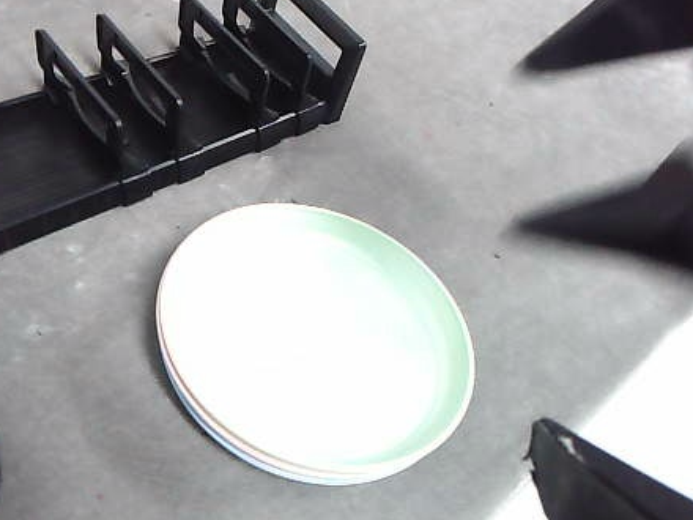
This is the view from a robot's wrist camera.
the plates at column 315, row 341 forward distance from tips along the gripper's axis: 32.8 cm
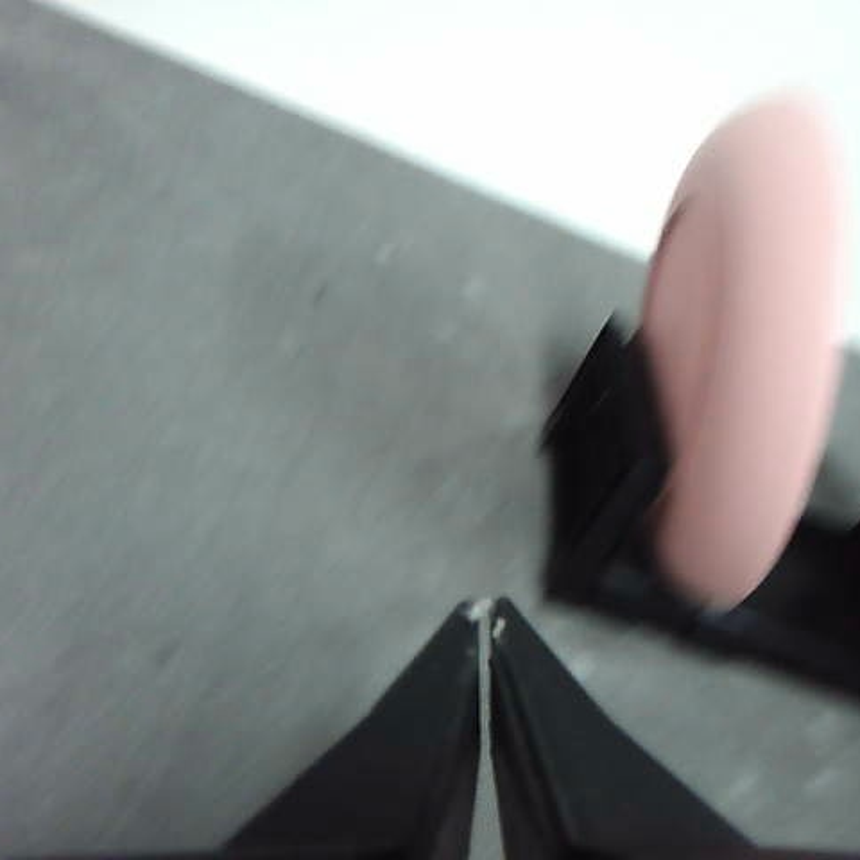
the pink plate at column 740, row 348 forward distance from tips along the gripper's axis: 15.3 cm
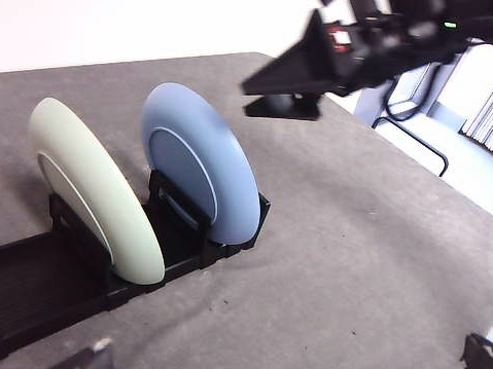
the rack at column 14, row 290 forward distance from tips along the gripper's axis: 31.5 cm
